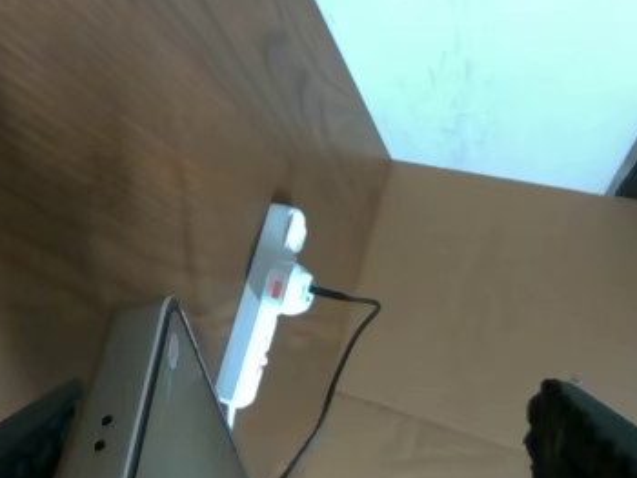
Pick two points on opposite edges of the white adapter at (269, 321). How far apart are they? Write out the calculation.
Real size ≈ 20.8 cm
Edge pixels: (245, 406), (301, 212)
Apparent size = √((301 - 245)² + (406 - 212)²) = 202 px
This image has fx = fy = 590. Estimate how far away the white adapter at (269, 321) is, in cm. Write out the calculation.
Depth = focal length × real size / apparent size = 590 × 20.8 / 202 = 60.8 cm
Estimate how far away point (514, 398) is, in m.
0.881
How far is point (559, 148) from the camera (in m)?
0.826
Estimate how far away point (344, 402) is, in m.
0.952
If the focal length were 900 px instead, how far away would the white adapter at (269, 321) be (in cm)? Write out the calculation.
Depth = focal length × real size / apparent size = 900 × 20.8 / 202 = 92.7 cm
